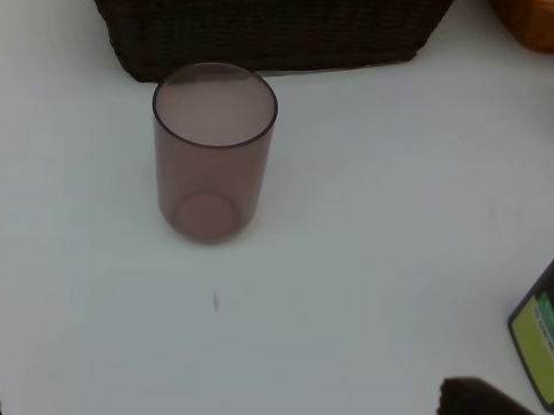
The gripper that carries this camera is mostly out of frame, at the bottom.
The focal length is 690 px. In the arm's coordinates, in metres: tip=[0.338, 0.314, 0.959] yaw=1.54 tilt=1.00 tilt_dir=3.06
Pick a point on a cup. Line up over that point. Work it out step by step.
Cup: at (214, 111)
Where the gripper would land: below the image
Error right in the image ~ 0.020 m
Error up in the image ~ 0.239 m
Image right, in the arm's axes = (cos(yaw), sin(yaw)) = (cos(1.54), sin(1.54)) = (0.031, 1.000)
Image up, in the arm's axes = (-sin(yaw), cos(yaw)) = (-1.000, 0.031)
Move = error right * image right + error up * image up = 0.020 * (0.031, 1.000) + 0.239 * (-1.000, 0.031) = (-0.238, 0.027) m
Goal = tip + move = (0.338, 0.314) + (-0.238, 0.027) = (0.100, 0.341) m
Distance to move = sqrt((-0.238)**2 + 0.027**2) = 0.240 m
Lined up to begin with (within 0.02 m)? 0.240 >= 0.02, so no
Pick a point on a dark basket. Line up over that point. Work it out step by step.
Dark basket: at (253, 14)
Where the gripper would land: below the image
Error right in the image ~ 0.050 m
Error up in the image ~ 0.347 m
Image right, in the arm's axes = (cos(yaw), sin(yaw)) = (cos(1.54), sin(1.54)) = (0.031, 1.000)
Image up, in the arm's axes = (-sin(yaw), cos(yaw)) = (-1.000, 0.031)
Move = error right * image right + error up * image up = 0.050 * (0.031, 1.000) + 0.347 * (-1.000, 0.031) = (-0.345, 0.061) m
Goal = tip + move = (0.338, 0.314) + (-0.345, 0.061) = (-0.007, 0.375) m
Distance to move = sqrt((-0.345)**2 + 0.061**2) = 0.350 m
Lined up to begin with (within 0.02 m)? 0.350 >= 0.02, so no
